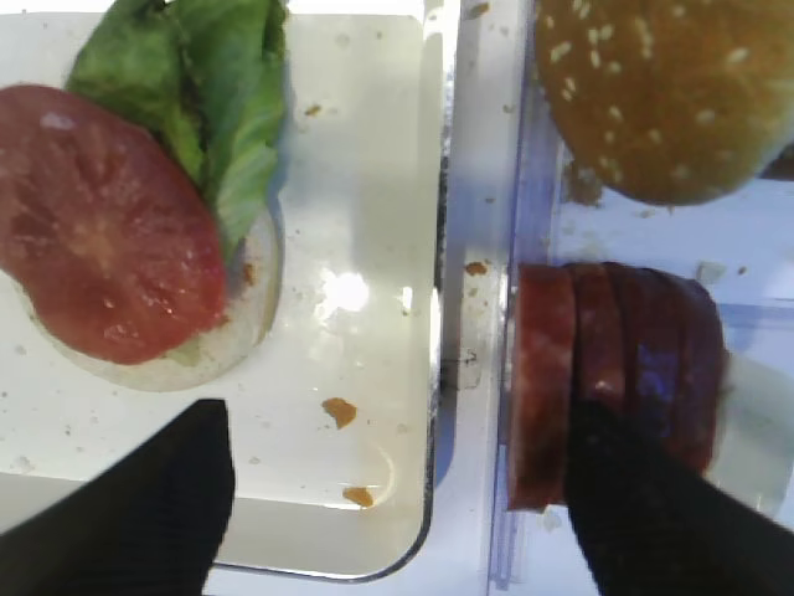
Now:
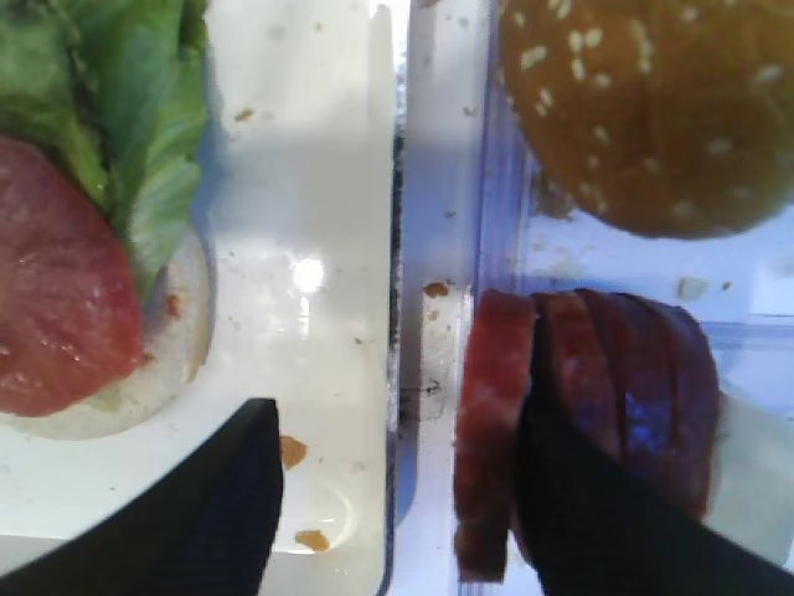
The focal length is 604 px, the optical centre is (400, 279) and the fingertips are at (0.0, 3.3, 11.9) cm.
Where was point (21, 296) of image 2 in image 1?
[128, 256]
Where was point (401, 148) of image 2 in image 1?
[447, 135]
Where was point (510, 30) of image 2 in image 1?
[542, 31]
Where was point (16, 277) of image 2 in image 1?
[125, 239]
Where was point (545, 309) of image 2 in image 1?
[574, 274]
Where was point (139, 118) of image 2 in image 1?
[228, 109]
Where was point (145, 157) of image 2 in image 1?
[233, 142]
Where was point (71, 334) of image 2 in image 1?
[166, 290]
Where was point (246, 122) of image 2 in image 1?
[314, 116]
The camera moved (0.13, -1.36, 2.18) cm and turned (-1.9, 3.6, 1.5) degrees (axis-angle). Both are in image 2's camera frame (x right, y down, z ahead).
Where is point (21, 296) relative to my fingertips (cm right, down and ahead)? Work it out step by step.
Same point in image 1: (128, 256)
Lens distortion: small
With the camera's turn undone = (128, 256) rotated by (1.9, -3.6, -1.5) degrees = (80, 243)
Shift in x = 80 - 21 = 59 px
Pixels from centre = 80 - 400 = -320 px
Depth = (focal length * move right - pixels from centre * move ahead) / shift = (604 * 0.13 - (-320) * 2.18) / 59 = (78.52 - (-697.6)) / 59 = 776.12 / 59 = 13.2 cm
Right of the camera = (x - centre x) * depth / focal length = (21 - 400) * 13.2 / 604 = -8.3 cm
Down from the camera = (y - centre y) * depth / focal length = (296 - 279) * 13.2 / 604 = 0.4 cm
Offset = (right, down, depth) - fingertips = (-8.3, 0.4, 13.2) - (0.0, 3.3, 11.9) = (-8.3, -2.9, 1.3) cm
Is that point where the fingertips would close? no
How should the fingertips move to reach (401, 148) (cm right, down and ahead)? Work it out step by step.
Same point in image 1: (447, 135)
Lens distortion: small
With the camera's turn undone = (447, 135) rotated by (1.9, -3.6, -1.5) degrees = (405, 113)
Shift in y = 113 - 148 = -35 px
Pixels from centre = 113 - 279 = -166 px
Depth = (focal length * move down - pixels from centre * move ahead) / shift = (604 * (-1.36) - (-166) * 2.18) / (-35) = (-821.44 - (-361.88)) / (-35) = -459.56 / (-35) = 13.1 cm
Right of the camera = (x - centre x) * depth / focal length = (401 - 400) * 13.1 / 604 = 0.0 cm
Down from the camera = (y - centre y) * depth / focal length = (148 - 279) * 13.1 / 604 = -2.8 cm
Offset = (right, down, depth) - fingertips = (0.0, -2.8, 13.1) - (0.0, 3.3, 11.9) = (0.0, -6.1, 1.2) cm
Is that point where the fingertips would close? no
